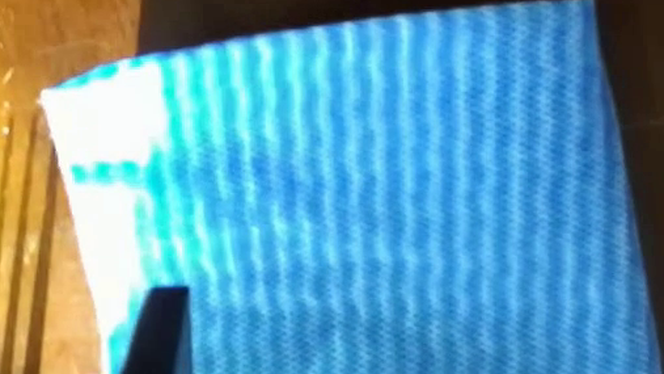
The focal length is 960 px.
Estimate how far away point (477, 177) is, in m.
0.232
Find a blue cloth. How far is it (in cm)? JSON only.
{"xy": [397, 230], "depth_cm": 23.8}
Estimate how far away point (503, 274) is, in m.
0.239
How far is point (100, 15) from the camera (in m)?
0.238
